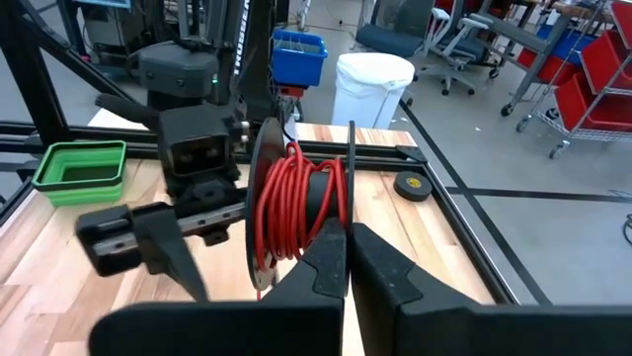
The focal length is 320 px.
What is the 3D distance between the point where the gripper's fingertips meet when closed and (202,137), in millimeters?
167

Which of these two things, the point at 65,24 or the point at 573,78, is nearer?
the point at 65,24

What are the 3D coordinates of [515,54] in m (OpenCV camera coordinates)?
(2.161, -1.356, 3.445)

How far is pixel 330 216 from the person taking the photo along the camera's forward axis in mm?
120

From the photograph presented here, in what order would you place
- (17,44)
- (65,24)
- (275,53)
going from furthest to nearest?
1. (65,24)
2. (275,53)
3. (17,44)

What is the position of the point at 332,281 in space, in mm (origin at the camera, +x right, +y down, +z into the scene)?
(3, 21, 65)

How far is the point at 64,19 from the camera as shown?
206.2 centimetres

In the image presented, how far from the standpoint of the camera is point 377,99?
1750 millimetres

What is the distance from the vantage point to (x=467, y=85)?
3.36 metres

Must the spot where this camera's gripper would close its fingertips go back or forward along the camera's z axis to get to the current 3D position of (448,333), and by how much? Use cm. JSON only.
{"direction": "back", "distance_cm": 6.6}

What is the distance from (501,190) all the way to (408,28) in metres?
1.62

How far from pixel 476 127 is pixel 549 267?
1545mm

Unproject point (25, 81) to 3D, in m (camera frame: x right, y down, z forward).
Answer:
(-0.451, -0.151, 0.487)

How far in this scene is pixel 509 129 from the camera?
9.634 feet

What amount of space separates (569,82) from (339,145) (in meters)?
2.87

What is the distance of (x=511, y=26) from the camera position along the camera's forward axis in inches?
123.85

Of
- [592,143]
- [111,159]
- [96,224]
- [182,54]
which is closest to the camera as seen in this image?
[96,224]

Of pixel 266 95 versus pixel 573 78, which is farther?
pixel 573 78

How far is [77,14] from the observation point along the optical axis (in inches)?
84.16

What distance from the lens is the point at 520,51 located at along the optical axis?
3395mm

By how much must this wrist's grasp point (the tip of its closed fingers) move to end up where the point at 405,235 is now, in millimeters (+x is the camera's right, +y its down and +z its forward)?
(146, 82, 459)

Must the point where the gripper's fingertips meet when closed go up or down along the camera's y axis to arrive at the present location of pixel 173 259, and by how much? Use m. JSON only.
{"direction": "down", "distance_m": 0.036}

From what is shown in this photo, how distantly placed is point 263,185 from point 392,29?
3153 millimetres

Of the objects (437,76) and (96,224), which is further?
(437,76)

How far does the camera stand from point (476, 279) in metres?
0.52

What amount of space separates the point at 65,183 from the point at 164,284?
0.22 metres

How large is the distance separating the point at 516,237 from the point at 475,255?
153.0cm
